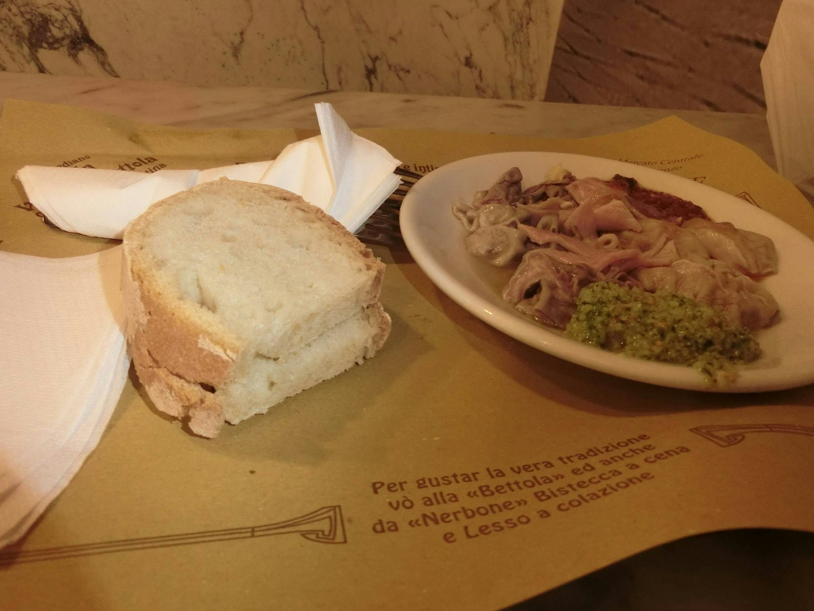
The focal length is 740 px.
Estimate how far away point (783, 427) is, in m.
0.246
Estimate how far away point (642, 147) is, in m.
0.446
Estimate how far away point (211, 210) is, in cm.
28.5
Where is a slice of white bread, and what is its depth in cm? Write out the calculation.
Position in the image: (244, 301)
Edge pixels: (127, 314), (381, 284)
Size in pixels = sqrt((381 - 127)^2 + (314 - 284)^2) = 256 px
Physical size: about 8.9 cm
Distance from the camera = focal length * physical size / size in pixels = 740 * 8.9 / 256 = 25.7 cm
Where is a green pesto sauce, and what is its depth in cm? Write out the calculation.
Position in the image: (662, 329)
Edge pixels: (577, 306), (759, 355)
Size in pixels = sqrt((759 - 577)^2 + (355 - 306)^2) = 188 px
Physical size: about 6.8 cm
Distance from the camera = focal length * physical size / size in pixels = 740 * 6.8 / 188 = 26.8 cm
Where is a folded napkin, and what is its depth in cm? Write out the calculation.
Position in the image: (297, 171)
Edge pixels: (30, 200), (398, 161)
Size in pixels = sqrt((398 - 30)^2 + (200 - 161)^2) = 370 px
Physical size: about 15.9 cm
Distance from the camera = focal length * physical size / size in pixels = 740 * 15.9 / 370 = 31.8 cm
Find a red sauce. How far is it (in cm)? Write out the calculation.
Position in the image: (657, 202)
Edge pixels: (606, 182), (708, 219)
Size in pixels = sqrt((708 - 606)^2 + (219 - 182)^2) = 109 px
Physical size: about 5.2 cm
Distance from the camera = focal length * physical size / size in pixels = 740 * 5.2 / 109 = 35.3 cm
